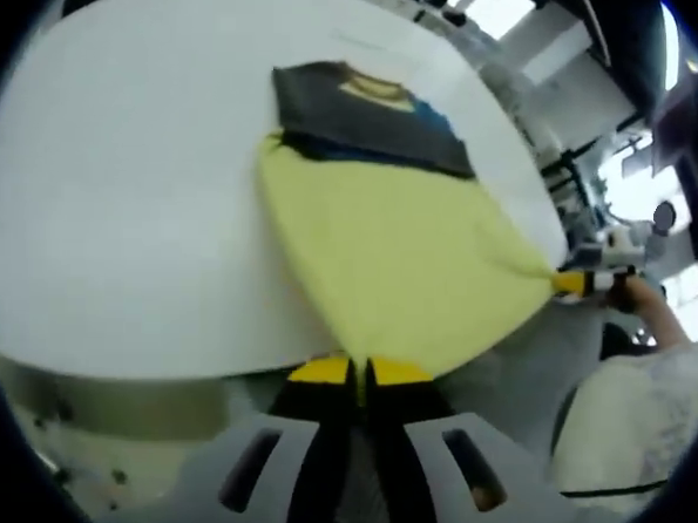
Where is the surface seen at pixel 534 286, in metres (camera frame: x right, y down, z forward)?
(0.245, 0.037, 0.263)

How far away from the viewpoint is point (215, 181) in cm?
19.7

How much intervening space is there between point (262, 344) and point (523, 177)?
721 mm

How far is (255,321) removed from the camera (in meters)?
0.18

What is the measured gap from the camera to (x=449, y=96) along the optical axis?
49.0 cm

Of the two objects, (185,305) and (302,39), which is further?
(302,39)

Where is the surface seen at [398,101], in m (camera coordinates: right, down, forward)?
(0.078, -0.257, 0.337)

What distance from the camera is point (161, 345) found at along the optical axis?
14.2 centimetres

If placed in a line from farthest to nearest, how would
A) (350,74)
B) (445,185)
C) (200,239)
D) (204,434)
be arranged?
(350,74), (445,185), (200,239), (204,434)

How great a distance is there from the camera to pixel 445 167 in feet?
0.99

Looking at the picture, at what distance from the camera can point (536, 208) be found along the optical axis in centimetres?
51.8

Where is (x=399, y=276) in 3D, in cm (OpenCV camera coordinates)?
(4.1, 1.2, 19.8)

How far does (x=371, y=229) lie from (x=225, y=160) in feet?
0.51

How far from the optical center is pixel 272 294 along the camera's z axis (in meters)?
0.19

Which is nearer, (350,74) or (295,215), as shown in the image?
(295,215)

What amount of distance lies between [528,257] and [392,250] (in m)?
0.23

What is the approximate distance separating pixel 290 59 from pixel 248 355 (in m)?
0.41

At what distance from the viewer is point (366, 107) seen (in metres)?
0.28

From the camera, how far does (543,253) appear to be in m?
0.45

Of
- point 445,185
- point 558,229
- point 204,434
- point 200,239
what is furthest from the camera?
point 558,229

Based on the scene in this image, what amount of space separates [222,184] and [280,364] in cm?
16.3

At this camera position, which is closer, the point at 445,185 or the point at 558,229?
the point at 445,185

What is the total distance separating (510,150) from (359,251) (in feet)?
2.20
